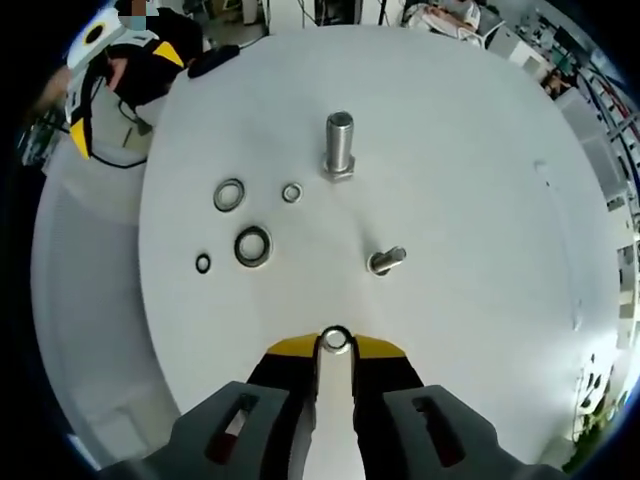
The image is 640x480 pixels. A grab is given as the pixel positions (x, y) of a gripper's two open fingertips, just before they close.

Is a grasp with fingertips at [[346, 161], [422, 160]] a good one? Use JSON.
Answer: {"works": false, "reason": "finger_hits_object"}

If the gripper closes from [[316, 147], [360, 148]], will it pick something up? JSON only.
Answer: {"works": true}

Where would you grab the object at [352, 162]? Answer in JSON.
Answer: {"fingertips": [[301, 148], [374, 144]]}

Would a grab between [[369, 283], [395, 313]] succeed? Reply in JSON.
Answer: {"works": false, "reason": "misses"}

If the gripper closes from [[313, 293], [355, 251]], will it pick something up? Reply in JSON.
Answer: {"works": false, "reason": "misses"}

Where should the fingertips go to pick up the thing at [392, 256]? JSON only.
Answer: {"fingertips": [[356, 277], [414, 246]]}

